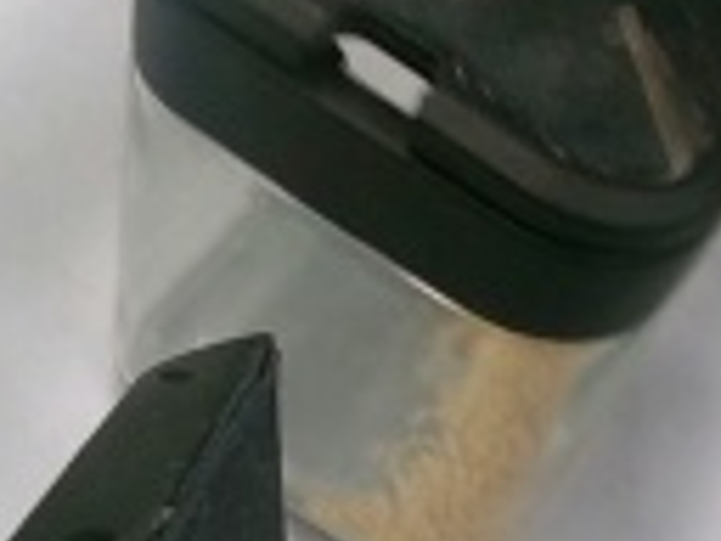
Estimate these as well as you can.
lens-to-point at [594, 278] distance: 13.1 centimeters
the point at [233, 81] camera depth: 13.9 centimeters
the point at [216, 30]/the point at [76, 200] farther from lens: the point at [76, 200]
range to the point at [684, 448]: 21.6 centimeters
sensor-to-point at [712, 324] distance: 23.7 centimeters
